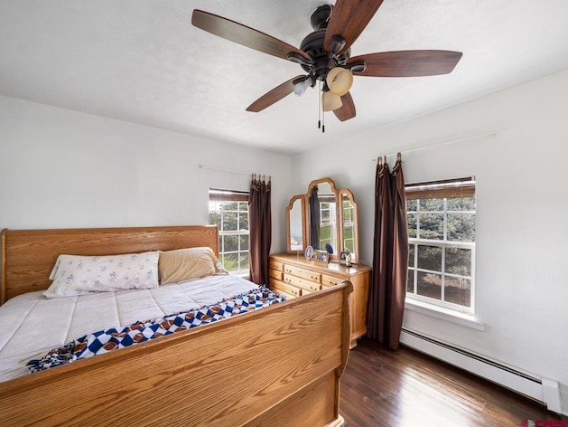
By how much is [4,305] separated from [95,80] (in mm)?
1884

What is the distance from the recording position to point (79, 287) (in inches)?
79.0

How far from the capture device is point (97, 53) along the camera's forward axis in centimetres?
152

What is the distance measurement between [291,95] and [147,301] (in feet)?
6.80

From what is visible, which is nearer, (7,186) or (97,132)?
(7,186)

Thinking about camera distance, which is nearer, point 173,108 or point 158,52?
point 158,52

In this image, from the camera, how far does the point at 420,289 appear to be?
2.55 metres

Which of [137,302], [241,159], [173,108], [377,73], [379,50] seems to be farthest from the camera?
[241,159]

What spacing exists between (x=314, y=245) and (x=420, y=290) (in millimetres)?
1403

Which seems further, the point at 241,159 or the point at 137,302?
the point at 241,159

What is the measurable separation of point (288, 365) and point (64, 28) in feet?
7.28

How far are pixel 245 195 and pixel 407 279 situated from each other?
2435mm

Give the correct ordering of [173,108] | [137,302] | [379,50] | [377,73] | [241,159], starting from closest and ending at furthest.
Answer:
[377,73] < [379,50] < [137,302] < [173,108] < [241,159]

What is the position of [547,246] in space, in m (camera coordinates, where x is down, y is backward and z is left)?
(0.25, -1.77, -2.01)

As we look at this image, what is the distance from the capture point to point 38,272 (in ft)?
7.11

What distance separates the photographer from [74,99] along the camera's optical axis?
2.14 metres

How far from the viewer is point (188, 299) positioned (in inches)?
74.9

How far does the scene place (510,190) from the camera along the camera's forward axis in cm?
193

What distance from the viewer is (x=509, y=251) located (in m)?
1.93

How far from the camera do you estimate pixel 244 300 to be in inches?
67.4

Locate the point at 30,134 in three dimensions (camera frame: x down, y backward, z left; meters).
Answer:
(-0.74, -2.19, 2.38)

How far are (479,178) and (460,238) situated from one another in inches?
23.1

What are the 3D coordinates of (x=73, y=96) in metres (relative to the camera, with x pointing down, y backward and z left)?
(-1.04, -2.07, 1.87)
